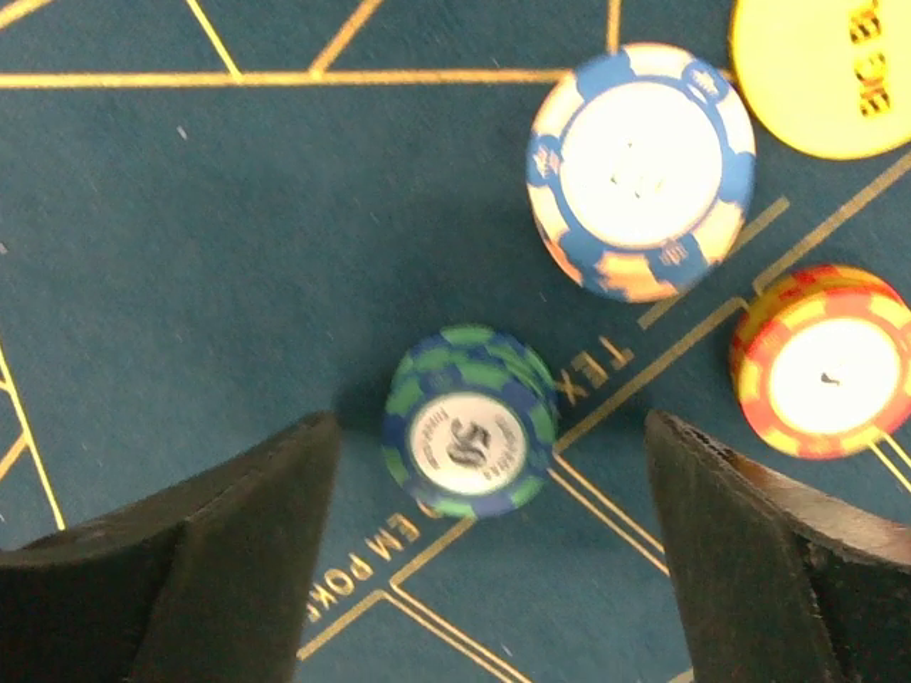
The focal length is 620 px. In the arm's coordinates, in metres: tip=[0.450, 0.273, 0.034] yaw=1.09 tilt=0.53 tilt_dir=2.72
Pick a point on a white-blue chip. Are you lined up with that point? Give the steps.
White-blue chip: at (641, 155)
Going straight down, the gripper lands at: (487, 459)
Gap right in the image: about 0.028 m
Gap up in the image: about 0.069 m
Image right, in the arm's axes = (cos(yaw), sin(yaw)) = (cos(1.09), sin(1.09)) = (0.462, 0.887)
Image up, in the arm's axes = (-sin(yaw), cos(yaw)) = (-0.887, 0.462)
Move = gap right * image right + gap up * image up = 0.028 * (0.462, 0.887) + 0.069 * (-0.887, 0.462) = (-0.048, 0.057) m
Goal = tip + move = (0.450, 0.273) + (-0.048, 0.057) = (0.402, 0.330) m
Length of the move = sqrt((-0.048)^2 + 0.057^2) = 0.075 m
Lined up (within 0.02 m)? 0.075 >= 0.02, so no
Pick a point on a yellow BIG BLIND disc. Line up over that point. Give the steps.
Yellow BIG BLIND disc: at (854, 67)
Going straight down, the gripper lands at: (487, 459)
Gap right in the image: about 0.070 m
Gap up in the image: about 0.086 m
Image right, in the arm's axes = (cos(yaw), sin(yaw)) = (cos(1.09), sin(1.09)) = (0.462, 0.887)
Image up, in the arm's axes = (-sin(yaw), cos(yaw)) = (-0.887, 0.462)
Move = gap right * image right + gap up * image up = 0.070 * (0.462, 0.887) + 0.086 * (-0.887, 0.462) = (-0.044, 0.102) m
Goal = tip + move = (0.450, 0.273) + (-0.044, 0.102) = (0.406, 0.375) m
Length of the move = sqrt((-0.044)^2 + 0.102^2) = 0.111 m
Lined up to begin with (within 0.02 m)? 0.111 >= 0.02, so no
